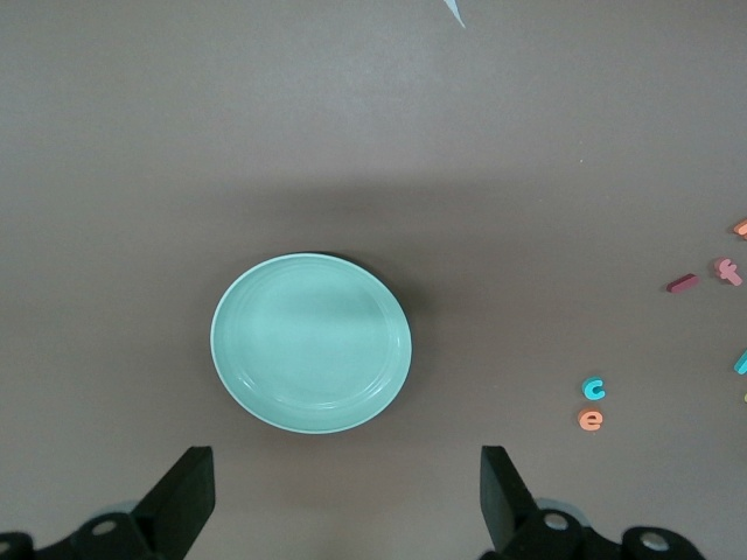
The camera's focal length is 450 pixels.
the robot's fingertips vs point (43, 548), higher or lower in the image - higher
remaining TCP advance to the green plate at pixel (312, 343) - 304 mm
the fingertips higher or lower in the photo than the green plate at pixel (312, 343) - lower
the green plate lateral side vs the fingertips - left
